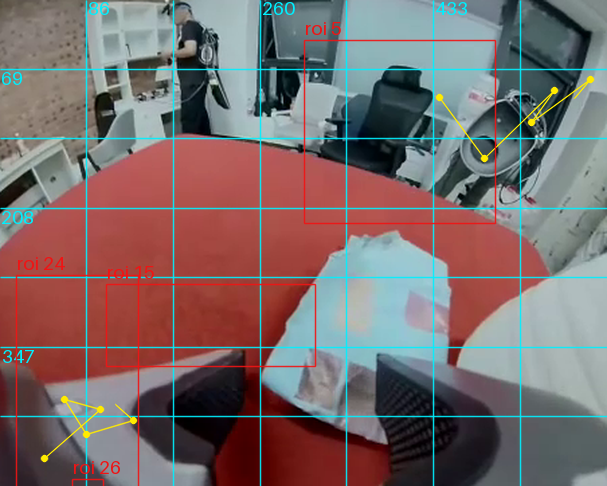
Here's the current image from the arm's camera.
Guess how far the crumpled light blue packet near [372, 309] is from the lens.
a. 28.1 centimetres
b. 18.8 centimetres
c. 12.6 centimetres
c.
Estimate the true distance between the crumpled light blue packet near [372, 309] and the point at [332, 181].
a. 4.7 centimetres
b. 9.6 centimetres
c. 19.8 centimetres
c.
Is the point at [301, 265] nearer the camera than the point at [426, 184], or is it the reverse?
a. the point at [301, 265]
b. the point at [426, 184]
a.
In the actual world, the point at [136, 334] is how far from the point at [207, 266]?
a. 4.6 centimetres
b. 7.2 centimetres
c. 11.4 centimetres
b.
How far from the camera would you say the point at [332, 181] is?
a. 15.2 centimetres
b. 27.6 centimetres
b.
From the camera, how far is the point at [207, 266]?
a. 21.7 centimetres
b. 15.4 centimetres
b.
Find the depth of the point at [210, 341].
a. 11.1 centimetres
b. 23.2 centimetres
a.
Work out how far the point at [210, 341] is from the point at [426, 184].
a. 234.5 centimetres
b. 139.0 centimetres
a.
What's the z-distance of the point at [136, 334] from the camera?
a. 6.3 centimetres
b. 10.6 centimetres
b.
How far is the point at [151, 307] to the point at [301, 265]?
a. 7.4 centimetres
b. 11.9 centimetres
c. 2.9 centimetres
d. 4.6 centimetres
b.
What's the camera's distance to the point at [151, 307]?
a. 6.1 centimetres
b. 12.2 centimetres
b.
